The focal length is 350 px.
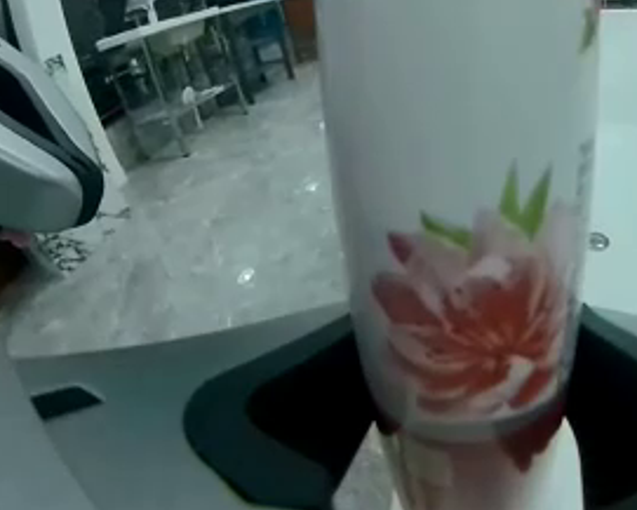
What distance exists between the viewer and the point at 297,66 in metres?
3.828

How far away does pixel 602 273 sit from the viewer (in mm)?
621

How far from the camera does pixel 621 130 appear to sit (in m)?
0.879

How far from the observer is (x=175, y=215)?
188.0 centimetres

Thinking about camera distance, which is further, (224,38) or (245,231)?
(224,38)

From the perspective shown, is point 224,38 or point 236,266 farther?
point 224,38

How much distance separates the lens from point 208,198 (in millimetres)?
1903

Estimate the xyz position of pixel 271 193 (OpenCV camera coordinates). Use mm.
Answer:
(-223, -274, 1753)

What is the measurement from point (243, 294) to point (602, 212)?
3.766 feet

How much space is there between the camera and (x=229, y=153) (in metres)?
2.278

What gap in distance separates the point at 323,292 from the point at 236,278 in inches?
14.14

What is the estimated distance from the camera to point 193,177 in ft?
7.039

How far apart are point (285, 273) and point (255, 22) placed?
120.78 inches

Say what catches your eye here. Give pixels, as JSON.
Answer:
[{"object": "bottle", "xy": [457, 217]}]

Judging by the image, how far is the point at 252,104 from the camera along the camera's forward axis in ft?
9.782

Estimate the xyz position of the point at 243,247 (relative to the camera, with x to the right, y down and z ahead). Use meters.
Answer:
(-0.291, -0.023, 1.514)

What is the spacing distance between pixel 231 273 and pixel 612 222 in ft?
4.135
